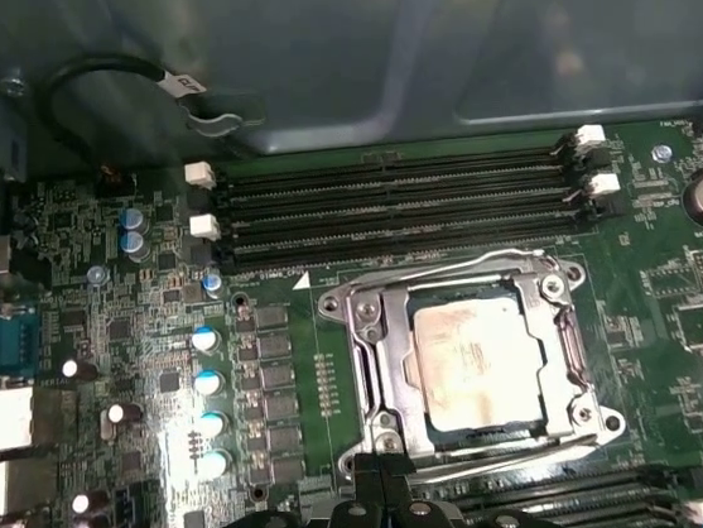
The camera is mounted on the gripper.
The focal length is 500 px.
Along the viewing direction, how far away is the surface at x=400, y=187?
(A) 30.4 centimeters
(B) 19.5 centimeters
B
Determine the distance from the cpu cover at x=571, y=355 to the surface at x=574, y=124.
(A) 9.8 centimeters
(B) 5.9 centimeters
(C) 16.3 centimeters
A
Let me know the depth of the cpu cover at x=571, y=355.
(A) 31.0 centimeters
(B) 54.0 centimeters
(C) 17.8 centimeters
C
closer to camera: the surface at x=574, y=124 or the surface at x=34, y=296?
(A) the surface at x=574, y=124
(B) the surface at x=34, y=296
B
How far away from the viewer does the surface at x=670, y=67 sit?
(A) 81.2 centimeters
(B) 8.9 centimeters
(C) 38.9 centimeters
(D) 18.6 centimeters
D
depth from camera for the surface at x=457, y=125
(A) 9.9 centimeters
(B) 20.1 centimeters
(C) 40.9 centimeters
B
31 centimeters — is the surface at x=543, y=335 closer than that to the camera?
(A) Yes
(B) No
A
